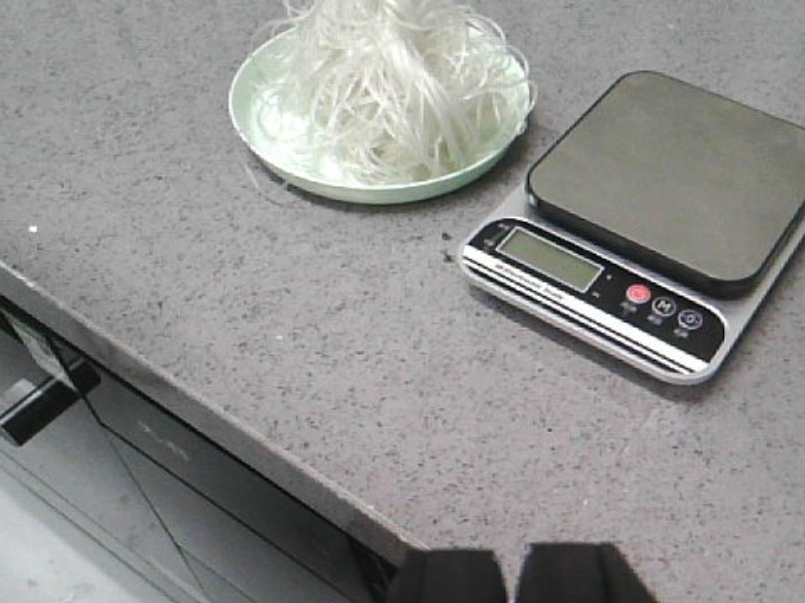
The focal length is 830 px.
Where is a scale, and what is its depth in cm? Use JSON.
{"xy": [649, 234], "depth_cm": 42.5}
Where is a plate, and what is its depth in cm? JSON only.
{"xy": [320, 175], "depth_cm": 47.5}
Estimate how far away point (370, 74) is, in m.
0.454
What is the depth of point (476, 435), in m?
0.389
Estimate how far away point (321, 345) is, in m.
0.419
